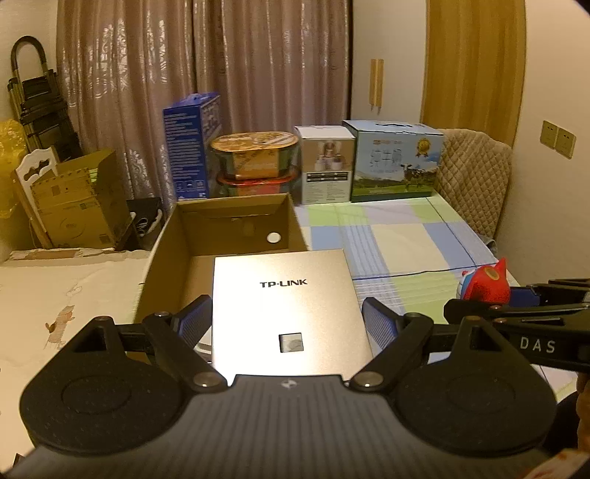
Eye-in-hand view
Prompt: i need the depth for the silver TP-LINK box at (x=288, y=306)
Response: 5.8 in

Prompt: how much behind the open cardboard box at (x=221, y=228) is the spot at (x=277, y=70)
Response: 32.7 in

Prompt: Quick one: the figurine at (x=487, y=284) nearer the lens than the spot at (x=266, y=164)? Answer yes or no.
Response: yes

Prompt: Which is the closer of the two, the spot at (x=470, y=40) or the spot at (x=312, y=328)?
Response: the spot at (x=312, y=328)

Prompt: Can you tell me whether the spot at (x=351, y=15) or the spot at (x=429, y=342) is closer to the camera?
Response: the spot at (x=429, y=342)

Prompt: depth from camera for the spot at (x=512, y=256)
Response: 35.1 in

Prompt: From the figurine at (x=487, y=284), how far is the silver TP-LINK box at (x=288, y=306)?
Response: 5.4 in

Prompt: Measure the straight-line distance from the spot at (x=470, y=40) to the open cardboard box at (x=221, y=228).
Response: 38.3 in

